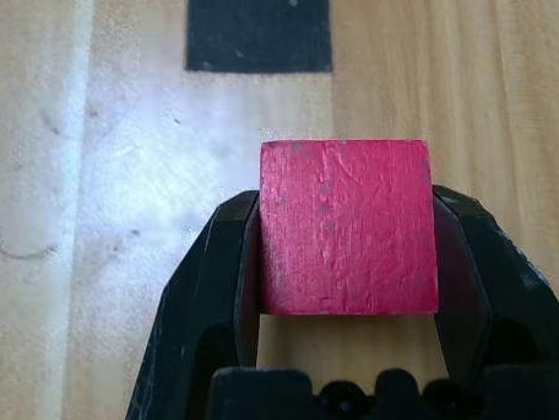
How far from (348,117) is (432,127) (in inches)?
1.07

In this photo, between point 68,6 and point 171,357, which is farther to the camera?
point 68,6

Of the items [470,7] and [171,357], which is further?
[470,7]

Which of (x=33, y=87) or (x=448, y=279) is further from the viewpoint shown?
(x=33, y=87)

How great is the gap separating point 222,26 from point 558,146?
0.117m

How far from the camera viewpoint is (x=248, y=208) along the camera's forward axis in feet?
0.359

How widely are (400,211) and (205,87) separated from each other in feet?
0.267

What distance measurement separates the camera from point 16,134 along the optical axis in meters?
0.154

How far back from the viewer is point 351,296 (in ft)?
0.344

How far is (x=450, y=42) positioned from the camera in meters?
0.159

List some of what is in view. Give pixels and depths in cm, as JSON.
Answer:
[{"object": "red block", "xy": [347, 227], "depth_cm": 10.8}]

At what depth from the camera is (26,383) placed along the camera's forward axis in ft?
0.462

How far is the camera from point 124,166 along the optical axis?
152mm

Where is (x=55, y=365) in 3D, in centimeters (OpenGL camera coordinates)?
(-6.4, -4.4, -14.2)

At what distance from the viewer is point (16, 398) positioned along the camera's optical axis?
0.459 ft

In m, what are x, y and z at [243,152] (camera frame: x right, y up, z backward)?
(-0.011, 0.018, -0.153)

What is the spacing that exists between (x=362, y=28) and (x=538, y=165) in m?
0.073

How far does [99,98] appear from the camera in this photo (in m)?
0.156
